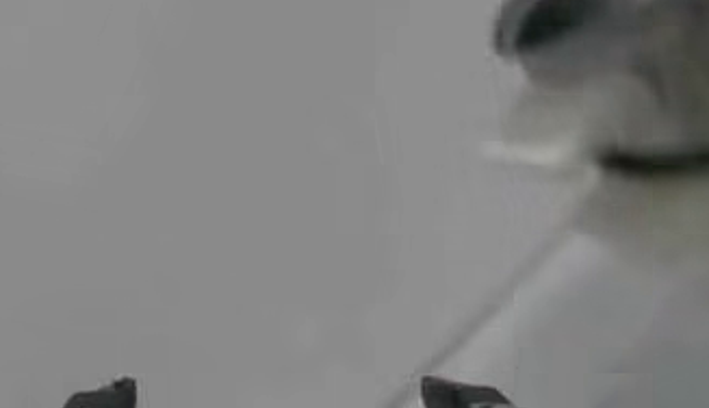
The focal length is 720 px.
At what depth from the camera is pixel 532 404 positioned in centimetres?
52.6

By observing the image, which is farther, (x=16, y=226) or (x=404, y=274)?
(x=404, y=274)

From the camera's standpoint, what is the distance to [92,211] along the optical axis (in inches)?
23.34

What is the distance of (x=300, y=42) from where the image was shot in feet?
1.993

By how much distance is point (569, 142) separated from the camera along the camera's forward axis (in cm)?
28.9

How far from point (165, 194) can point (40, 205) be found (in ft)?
0.358

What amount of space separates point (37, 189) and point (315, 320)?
27.0cm

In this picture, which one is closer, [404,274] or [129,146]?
[129,146]

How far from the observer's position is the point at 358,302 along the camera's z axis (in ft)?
2.140

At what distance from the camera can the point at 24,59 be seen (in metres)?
0.564

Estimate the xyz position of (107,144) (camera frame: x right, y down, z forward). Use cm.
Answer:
(-21.1, -5.1, 58.7)

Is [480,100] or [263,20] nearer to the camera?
[263,20]

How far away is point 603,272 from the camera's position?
0.584 metres

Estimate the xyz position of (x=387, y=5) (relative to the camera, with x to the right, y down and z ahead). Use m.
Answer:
(0.025, -0.165, 0.617)

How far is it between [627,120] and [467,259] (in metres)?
0.385

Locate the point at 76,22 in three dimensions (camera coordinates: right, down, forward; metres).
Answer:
(-0.229, -0.150, 0.568)

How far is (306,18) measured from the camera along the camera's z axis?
0.605m

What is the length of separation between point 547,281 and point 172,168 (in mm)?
333

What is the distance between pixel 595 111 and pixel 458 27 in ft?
1.188

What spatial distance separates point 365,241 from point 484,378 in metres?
0.151

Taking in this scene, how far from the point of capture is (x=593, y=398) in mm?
480
